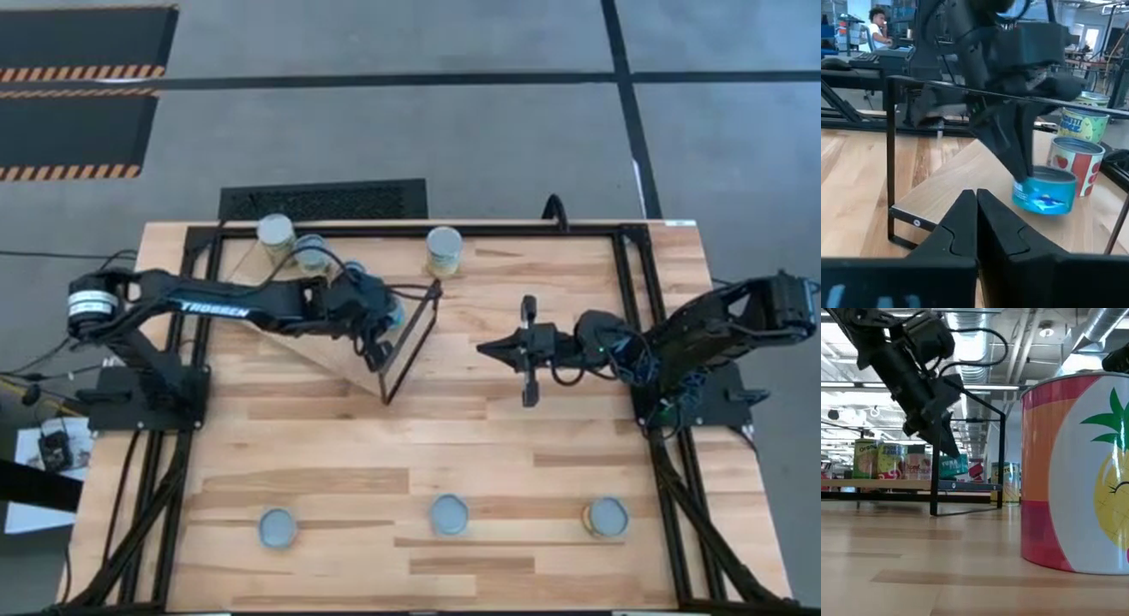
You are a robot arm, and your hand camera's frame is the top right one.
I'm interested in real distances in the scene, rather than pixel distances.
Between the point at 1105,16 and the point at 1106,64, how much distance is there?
2.089 feet

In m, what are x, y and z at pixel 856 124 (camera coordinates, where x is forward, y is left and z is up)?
(0.610, 0.273, 0.068)

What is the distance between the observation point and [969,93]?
0.869ft

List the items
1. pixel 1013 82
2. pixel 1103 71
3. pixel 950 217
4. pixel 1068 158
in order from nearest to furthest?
pixel 950 217
pixel 1013 82
pixel 1068 158
pixel 1103 71

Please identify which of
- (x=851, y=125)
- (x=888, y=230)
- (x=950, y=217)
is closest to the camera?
(x=950, y=217)

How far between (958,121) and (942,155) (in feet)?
0.570

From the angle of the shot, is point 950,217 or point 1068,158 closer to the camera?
point 950,217

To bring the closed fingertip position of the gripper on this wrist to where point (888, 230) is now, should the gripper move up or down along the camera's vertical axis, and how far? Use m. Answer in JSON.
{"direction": "down", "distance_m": 0.067}

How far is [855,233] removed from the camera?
0.305m

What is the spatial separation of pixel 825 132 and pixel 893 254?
1.370 ft

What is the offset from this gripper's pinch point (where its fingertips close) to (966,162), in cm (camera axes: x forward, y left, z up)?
(30.5, 1.2, 0.6)

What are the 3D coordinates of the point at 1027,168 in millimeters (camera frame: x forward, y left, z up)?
(279, -51, -15)

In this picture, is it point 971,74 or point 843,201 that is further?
point 843,201

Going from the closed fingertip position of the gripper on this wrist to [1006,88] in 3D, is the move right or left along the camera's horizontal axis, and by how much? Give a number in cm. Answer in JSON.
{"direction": "right", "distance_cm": 3.0}

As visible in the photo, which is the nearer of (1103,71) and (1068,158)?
(1068,158)

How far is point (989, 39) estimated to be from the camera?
27.1 cm

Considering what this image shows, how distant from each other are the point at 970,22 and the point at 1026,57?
8.1 centimetres

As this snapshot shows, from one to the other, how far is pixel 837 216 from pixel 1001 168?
0.765 ft

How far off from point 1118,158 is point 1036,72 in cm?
38.1

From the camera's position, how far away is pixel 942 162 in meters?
0.513

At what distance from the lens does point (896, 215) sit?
285 millimetres

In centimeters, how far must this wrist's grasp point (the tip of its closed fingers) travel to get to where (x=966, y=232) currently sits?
4.1

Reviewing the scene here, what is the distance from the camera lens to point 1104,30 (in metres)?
4.018

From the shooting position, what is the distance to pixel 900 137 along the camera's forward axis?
607 mm

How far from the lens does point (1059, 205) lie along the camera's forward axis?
28.8 centimetres

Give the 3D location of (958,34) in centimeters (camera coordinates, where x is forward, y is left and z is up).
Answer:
(28.9, 1.8, 12.6)

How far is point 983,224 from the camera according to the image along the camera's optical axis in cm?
8.1
